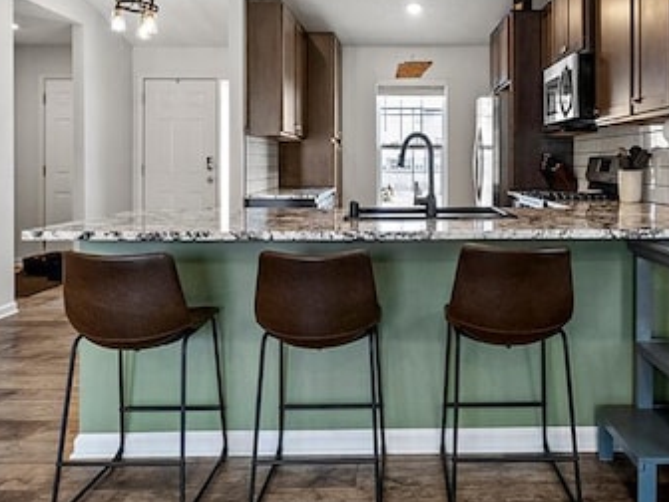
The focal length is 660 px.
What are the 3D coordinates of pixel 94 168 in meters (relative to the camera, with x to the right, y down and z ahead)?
(-2.30, -0.84, 6.63)

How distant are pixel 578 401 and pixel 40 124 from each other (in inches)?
263

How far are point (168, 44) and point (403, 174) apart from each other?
3.02 meters

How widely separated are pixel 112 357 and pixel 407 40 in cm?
527

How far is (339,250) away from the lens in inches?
97.1

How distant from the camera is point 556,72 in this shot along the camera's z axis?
12.5ft

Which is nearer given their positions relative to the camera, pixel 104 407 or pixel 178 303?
pixel 178 303

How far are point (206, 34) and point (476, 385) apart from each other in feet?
18.5

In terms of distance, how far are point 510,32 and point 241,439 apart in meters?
3.73

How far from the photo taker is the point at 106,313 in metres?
2.21

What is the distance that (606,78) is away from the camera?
3230 millimetres

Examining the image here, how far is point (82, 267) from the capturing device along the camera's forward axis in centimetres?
220

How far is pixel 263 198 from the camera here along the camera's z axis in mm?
4691

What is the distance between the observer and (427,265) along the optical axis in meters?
2.51

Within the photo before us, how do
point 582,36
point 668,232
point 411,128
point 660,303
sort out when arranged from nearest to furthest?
1. point 668,232
2. point 660,303
3. point 582,36
4. point 411,128

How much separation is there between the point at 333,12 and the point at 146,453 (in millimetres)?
4414

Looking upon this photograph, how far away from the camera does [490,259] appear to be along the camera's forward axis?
205 cm

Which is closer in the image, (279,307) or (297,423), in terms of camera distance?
(279,307)

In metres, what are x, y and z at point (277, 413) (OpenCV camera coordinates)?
(-0.20, 0.61, 2.66)

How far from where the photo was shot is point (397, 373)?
2.61m

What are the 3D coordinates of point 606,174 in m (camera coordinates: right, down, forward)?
(1.70, -0.48, 3.92)

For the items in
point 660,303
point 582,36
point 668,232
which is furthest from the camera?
point 582,36
